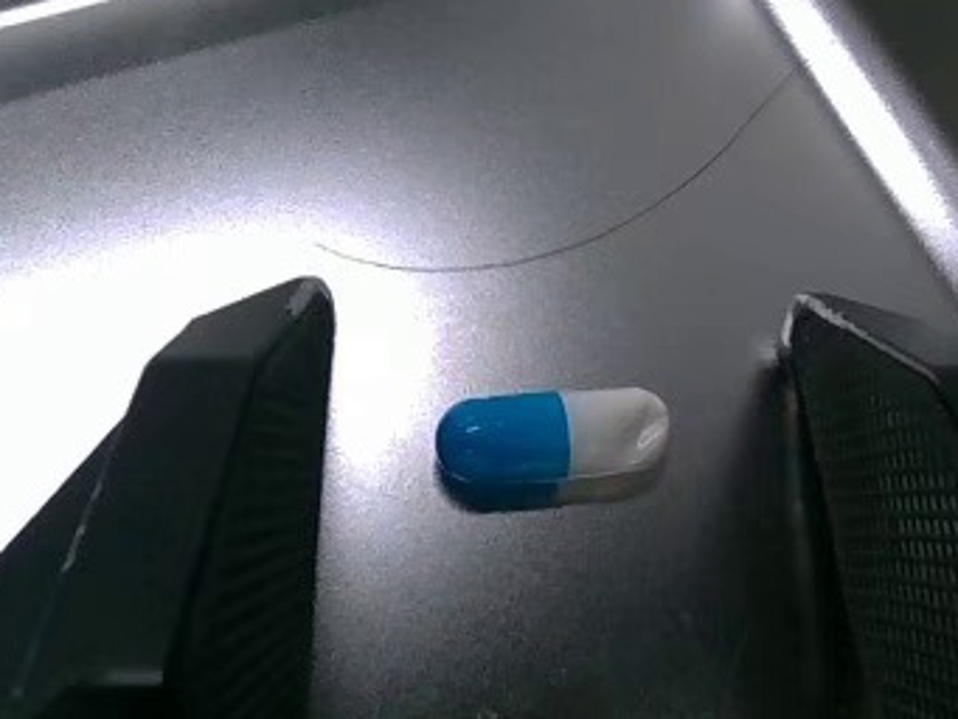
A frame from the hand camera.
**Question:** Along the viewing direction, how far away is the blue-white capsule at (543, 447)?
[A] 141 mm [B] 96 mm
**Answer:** B

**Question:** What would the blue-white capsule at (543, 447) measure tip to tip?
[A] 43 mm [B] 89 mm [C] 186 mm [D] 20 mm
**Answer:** D

